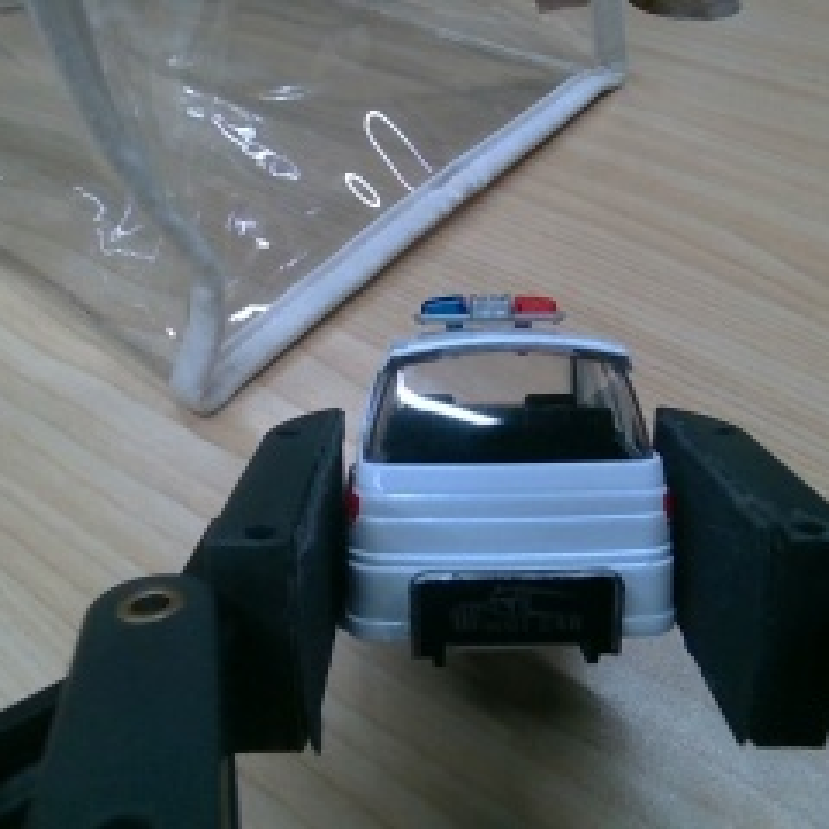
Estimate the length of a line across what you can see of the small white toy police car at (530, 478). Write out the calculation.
Actual size ≈ 3.5 cm
Opposite edges: (350, 478), (661, 478)
Apparent size = 661 - 350 = 311 px
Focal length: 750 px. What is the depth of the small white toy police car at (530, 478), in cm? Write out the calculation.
Distance = focal length * actual size / apparent size = 750 * 3.5 / 311 = 8.4 cm
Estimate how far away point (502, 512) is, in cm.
8.2
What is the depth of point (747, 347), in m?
0.18
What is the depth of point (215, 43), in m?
0.29
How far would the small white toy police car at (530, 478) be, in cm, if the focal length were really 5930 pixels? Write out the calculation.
Distance = focal length * actual size / apparent size = 5930 * 3.5 / 311 = 66.7 cm
